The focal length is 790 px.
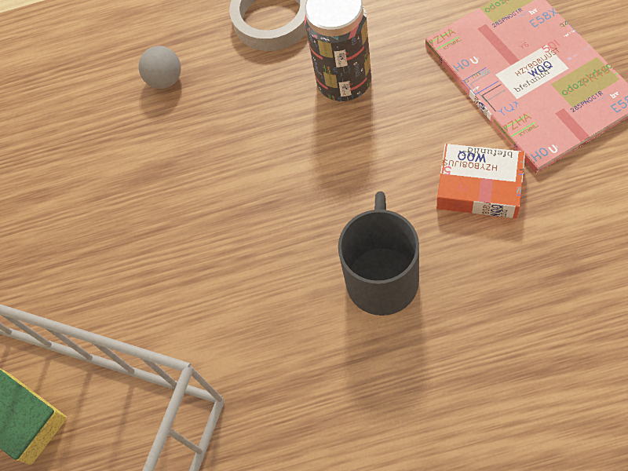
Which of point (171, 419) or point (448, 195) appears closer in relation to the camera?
point (171, 419)

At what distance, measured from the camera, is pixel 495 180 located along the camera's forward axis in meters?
0.832

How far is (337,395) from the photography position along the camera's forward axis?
0.786m

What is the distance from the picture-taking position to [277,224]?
0.873 m

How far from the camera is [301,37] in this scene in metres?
0.974

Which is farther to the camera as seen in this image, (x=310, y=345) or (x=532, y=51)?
(x=532, y=51)

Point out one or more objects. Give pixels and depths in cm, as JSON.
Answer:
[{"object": "jar", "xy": [339, 47], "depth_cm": 83.2}, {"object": "mug", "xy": [380, 257], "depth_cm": 83.7}, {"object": "ball", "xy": [159, 67], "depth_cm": 92.6}, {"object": "box", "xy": [480, 180], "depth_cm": 83.4}]

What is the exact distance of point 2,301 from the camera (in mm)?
873

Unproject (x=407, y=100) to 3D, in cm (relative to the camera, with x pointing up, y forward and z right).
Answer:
(15.6, 91.9, 10.8)

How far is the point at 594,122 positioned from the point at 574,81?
0.187 feet

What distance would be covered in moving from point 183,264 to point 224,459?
0.711 feet

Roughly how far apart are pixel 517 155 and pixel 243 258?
314 millimetres

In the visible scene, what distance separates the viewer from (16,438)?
76.8 centimetres

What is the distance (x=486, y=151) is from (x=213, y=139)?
314 mm

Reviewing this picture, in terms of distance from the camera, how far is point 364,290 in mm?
758

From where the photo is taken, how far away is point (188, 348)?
2.706 feet

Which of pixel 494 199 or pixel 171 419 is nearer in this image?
pixel 171 419

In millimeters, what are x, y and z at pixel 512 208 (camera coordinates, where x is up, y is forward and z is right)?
(28, 822, 206)
